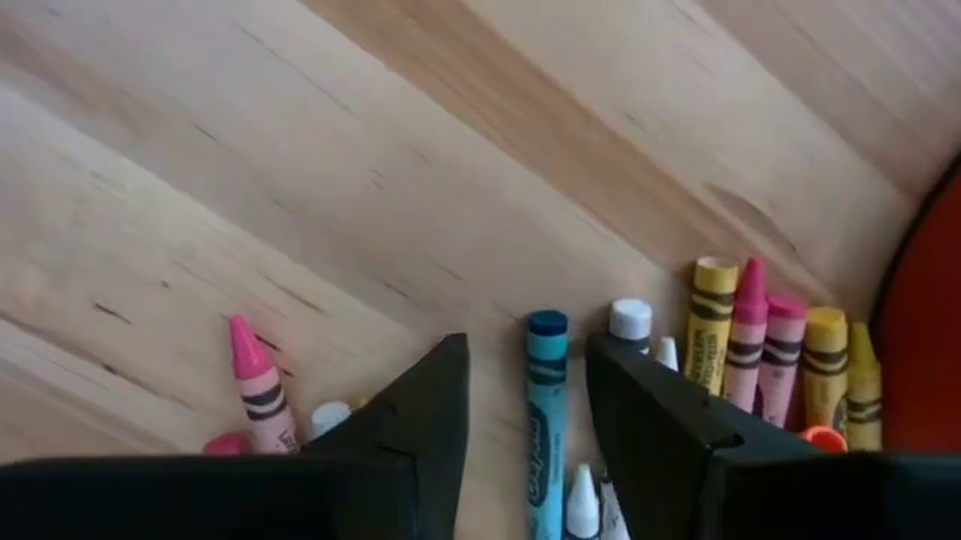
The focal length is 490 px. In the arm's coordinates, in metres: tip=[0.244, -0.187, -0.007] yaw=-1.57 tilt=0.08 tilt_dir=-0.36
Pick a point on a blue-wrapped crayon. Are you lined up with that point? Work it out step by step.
Blue-wrapped crayon: pixel (544, 405)
Spot straight below the gripper: (536, 351)
Error right in the picture ≈ 0.002 m
Error up in the picture ≈ -0.013 m
Picture right, in the arm's axes = (cos(yaw), sin(yaw)) = (cos(-1.57), sin(-1.57)) = (0.001, -1.000)
Picture up, in the arm's axes = (-sin(yaw), cos(yaw)) = (1.000, 0.001)
Move = error right · picture right + error up · picture up = 0.002 · (0.001, -1.000) + (-0.013) · (1.000, 0.001) = (-0.013, -0.002) m
Target = tip + move = (0.244, -0.187) + (-0.013, -0.002) = (0.231, -0.189) m
Distance to move = √((-0.013)² + (-0.002)²) = 0.013 m
Lined up (within 0.02 m)? 0.013 < 0.02, so yes
